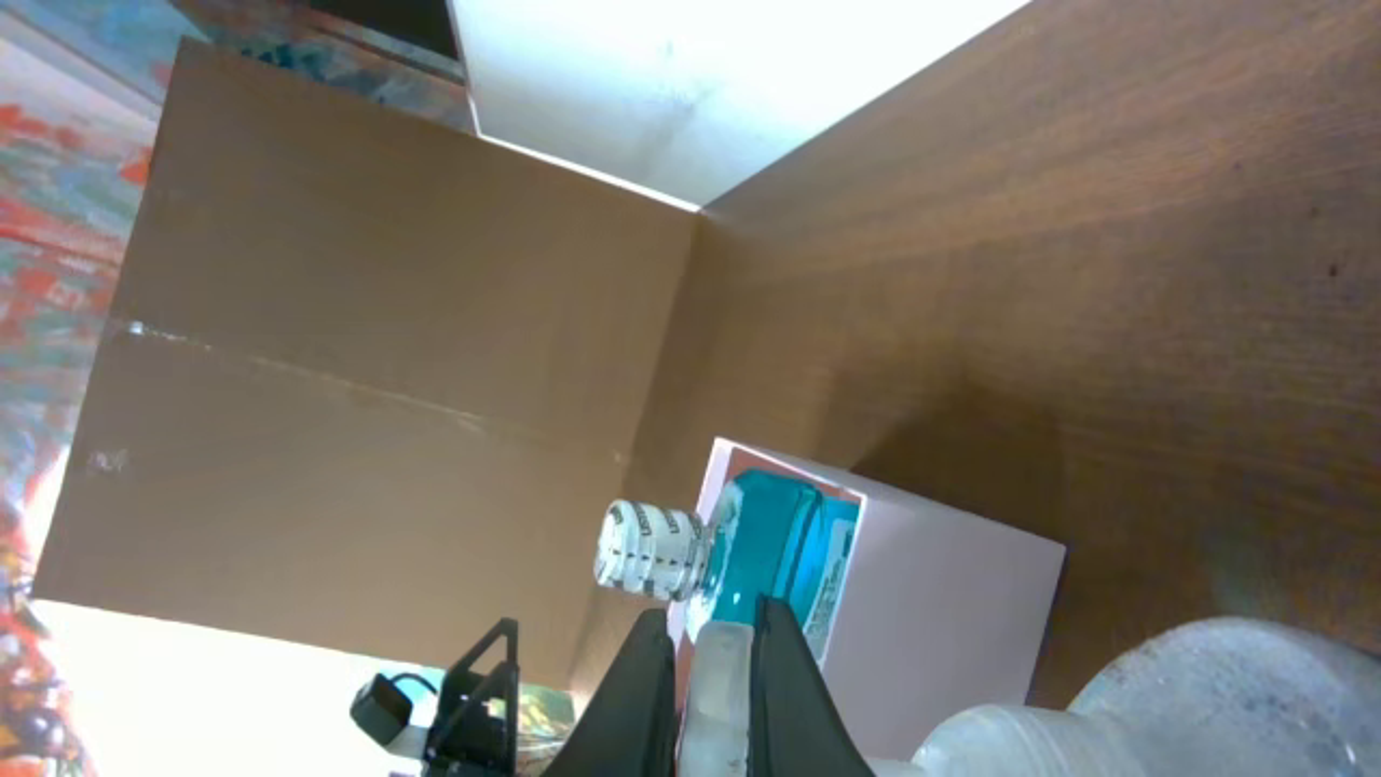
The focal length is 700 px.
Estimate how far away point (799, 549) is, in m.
0.258
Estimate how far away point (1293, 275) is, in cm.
22.0
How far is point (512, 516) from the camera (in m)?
1.109
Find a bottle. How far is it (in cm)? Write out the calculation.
Position in the image: (773, 542)
Endpoints: (603, 530), (842, 578)
Apparent size = sqrt((842 - 603)^2 + (578 - 530)^2) = 244 px
Physical size ≈ 9.0 cm
Distance = focal length * physical size / apparent size = 700 * 9.0 / 244 = 25.8 cm
